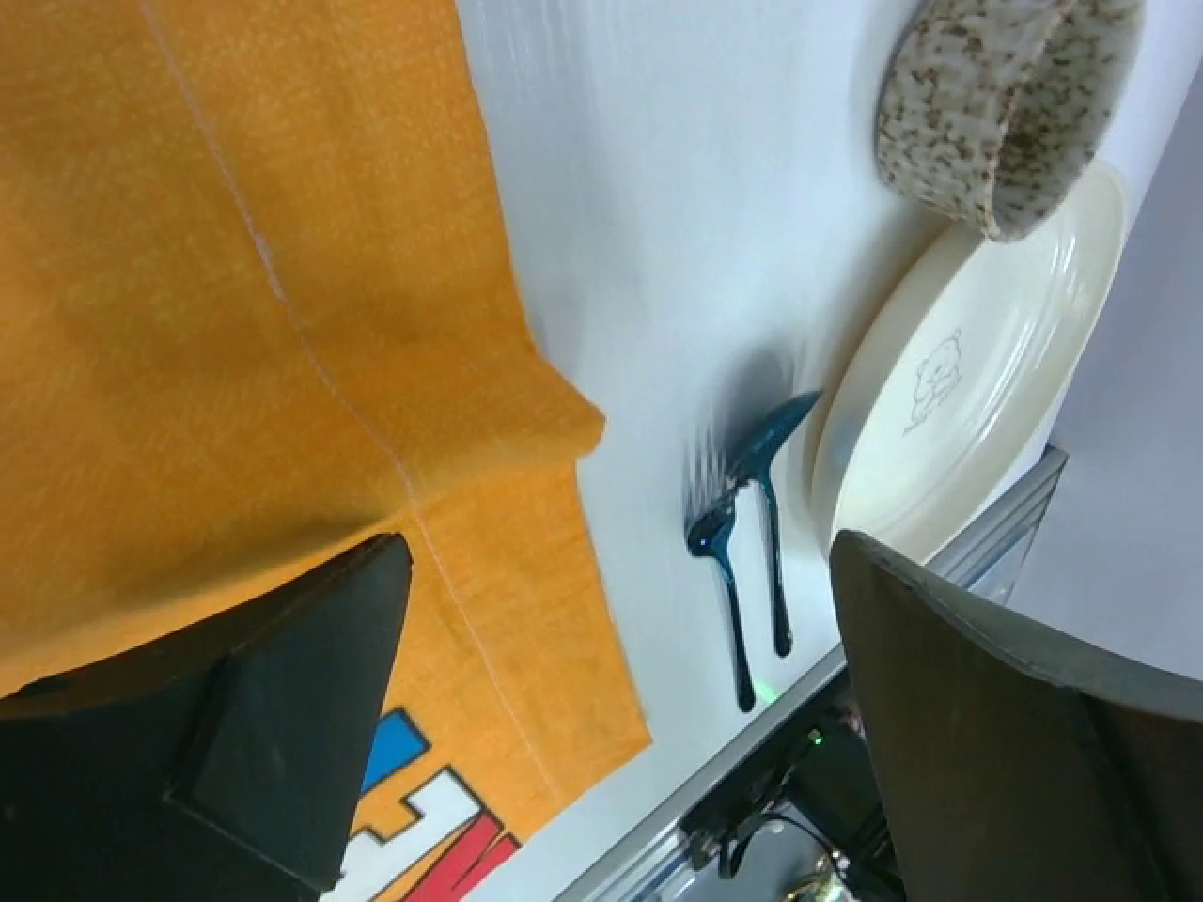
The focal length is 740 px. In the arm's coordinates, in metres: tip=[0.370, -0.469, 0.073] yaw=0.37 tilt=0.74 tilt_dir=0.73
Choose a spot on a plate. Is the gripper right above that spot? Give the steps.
Plate: pixel (963, 365)
Spot straight below the gripper: (499, 452)
Error right in the picture: about 0.240 m
Error up in the picture: about -0.064 m (measured parallel to the ground, though from here the point appears above the landing spot)
Picture right, in the arm's axes = (cos(yaw), sin(yaw)) = (cos(0.37), sin(0.37)) = (0.932, 0.362)
Picture up, in the arm's axes = (-sin(yaw), cos(yaw)) = (-0.362, 0.932)
Move = error right * picture right + error up * picture up = 0.240 * (0.932, 0.362) + (-0.064) * (-0.362, 0.932) = (0.247, 0.027) m
Goal = tip + move = (0.370, -0.469) + (0.247, 0.027) = (0.617, -0.442) m
Length of the move = sqrt(0.247^2 + 0.027^2) = 0.248 m
Lined up (within 0.02 m)? 0.248 >= 0.02, so no
